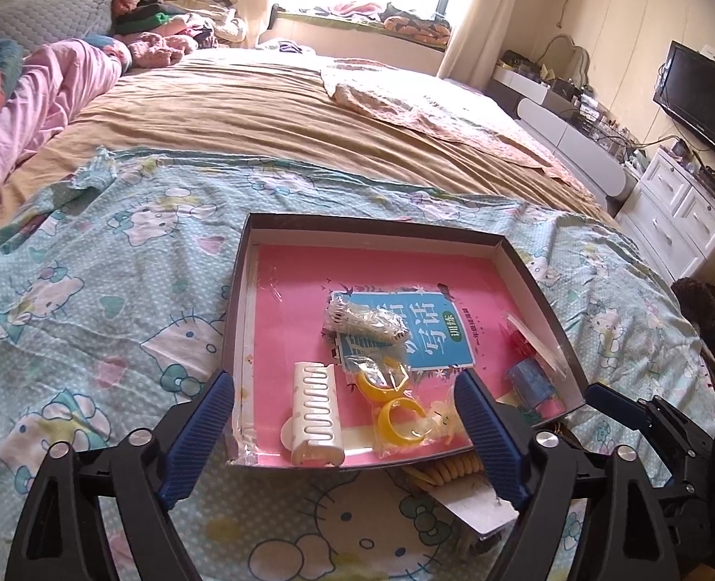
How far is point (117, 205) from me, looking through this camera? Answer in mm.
304 mm
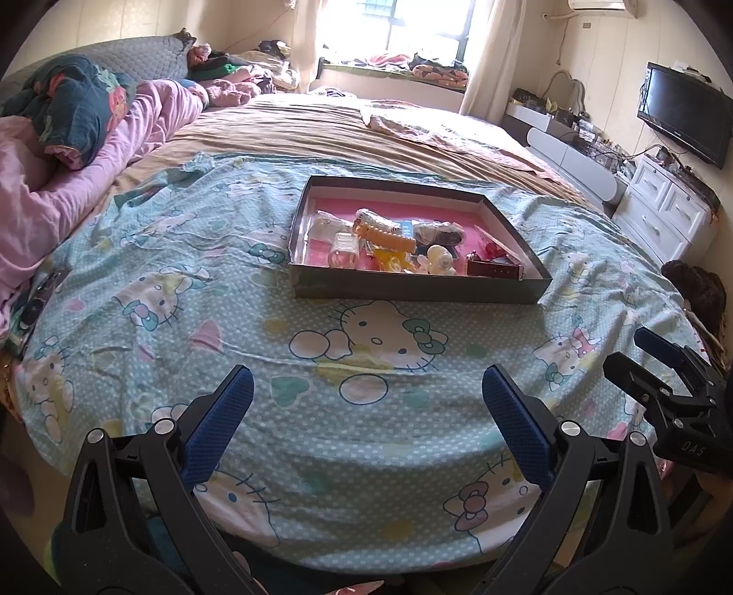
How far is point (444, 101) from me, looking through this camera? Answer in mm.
2303 mm
